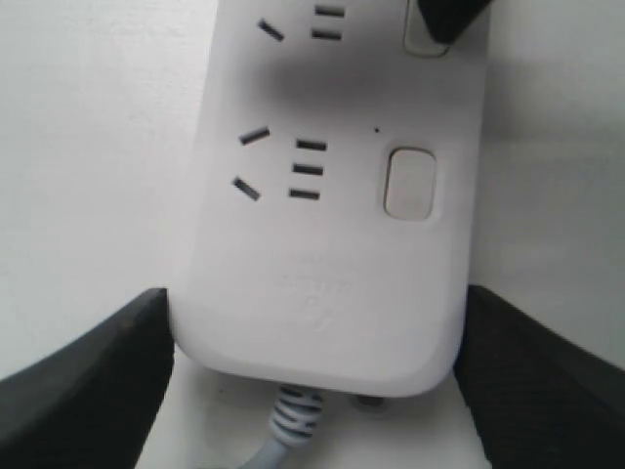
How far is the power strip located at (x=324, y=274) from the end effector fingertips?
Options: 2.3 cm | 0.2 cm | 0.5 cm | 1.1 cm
2.3 cm

